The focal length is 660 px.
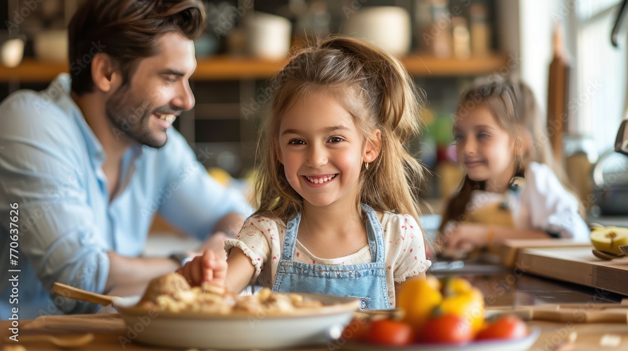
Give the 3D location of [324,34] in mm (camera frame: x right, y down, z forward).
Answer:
(68, -869, 4090)

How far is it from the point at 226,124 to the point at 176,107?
312 cm

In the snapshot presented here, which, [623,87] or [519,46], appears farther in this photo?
[519,46]

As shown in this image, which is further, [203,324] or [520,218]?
[520,218]

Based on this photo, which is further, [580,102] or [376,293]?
[580,102]

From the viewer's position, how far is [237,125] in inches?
176

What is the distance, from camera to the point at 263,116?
4.13ft

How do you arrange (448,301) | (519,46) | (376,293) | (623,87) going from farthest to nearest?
(519,46)
(623,87)
(376,293)
(448,301)

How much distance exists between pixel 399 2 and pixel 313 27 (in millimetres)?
693

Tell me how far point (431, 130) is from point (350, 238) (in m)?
3.19

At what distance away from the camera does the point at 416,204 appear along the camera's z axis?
1.28 metres

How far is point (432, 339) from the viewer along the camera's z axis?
0.60 meters

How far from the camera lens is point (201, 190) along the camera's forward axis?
6.65 feet

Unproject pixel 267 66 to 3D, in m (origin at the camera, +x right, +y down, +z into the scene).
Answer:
(-0.28, -0.66, 4.04)

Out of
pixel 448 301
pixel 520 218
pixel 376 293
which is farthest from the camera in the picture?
pixel 520 218

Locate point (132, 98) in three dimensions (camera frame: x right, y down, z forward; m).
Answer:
(-0.39, -0.17, 1.42)

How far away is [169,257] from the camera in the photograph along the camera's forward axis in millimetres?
1607

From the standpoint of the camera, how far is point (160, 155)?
1961 mm

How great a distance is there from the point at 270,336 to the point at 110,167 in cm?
126

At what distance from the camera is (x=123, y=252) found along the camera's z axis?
187cm

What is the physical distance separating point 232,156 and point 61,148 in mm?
2860

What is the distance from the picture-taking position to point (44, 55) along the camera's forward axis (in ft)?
13.2

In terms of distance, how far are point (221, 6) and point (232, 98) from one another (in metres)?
0.60
